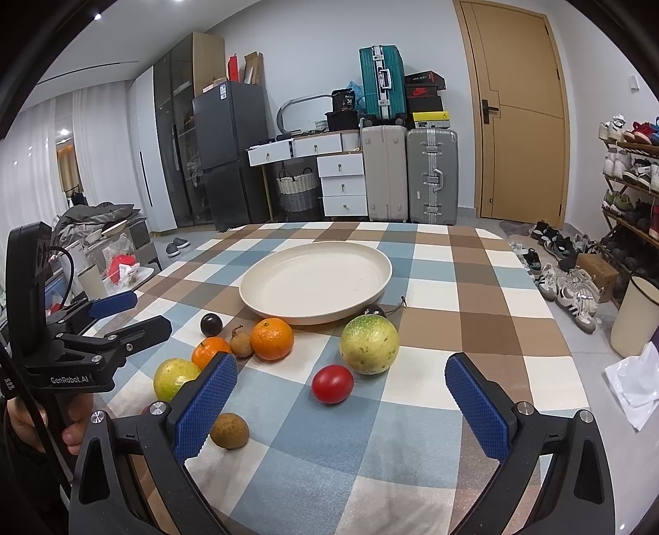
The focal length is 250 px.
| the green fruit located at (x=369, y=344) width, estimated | 2.0 in. |
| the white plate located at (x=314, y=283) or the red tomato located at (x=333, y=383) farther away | The white plate. |
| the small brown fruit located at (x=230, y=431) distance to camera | 6.2 in. |
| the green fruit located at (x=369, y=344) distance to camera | 7.9 in. |
